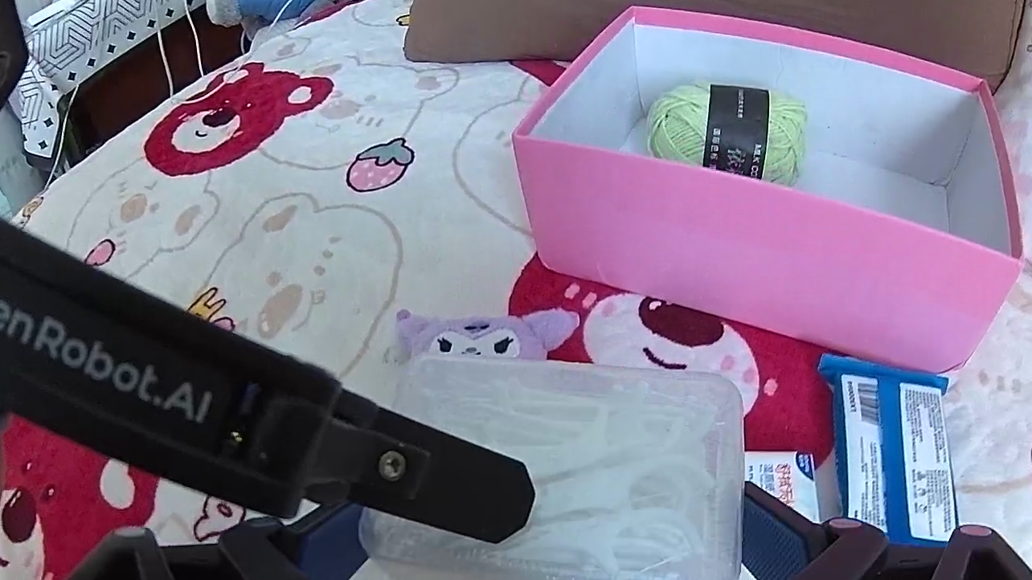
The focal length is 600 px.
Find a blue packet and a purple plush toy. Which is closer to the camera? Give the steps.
Blue packet: at (887, 412), depth ≈ 28.3 cm
Purple plush toy: at (530, 336), depth ≈ 32.9 cm
Comparison: 28.3 < 32.9
Closer: blue packet
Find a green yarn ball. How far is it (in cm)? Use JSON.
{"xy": [677, 118], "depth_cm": 38.2}
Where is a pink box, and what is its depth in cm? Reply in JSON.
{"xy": [892, 252], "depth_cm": 25.5}
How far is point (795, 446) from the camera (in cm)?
29.9
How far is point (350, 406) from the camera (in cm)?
8.7
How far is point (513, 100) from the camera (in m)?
0.535
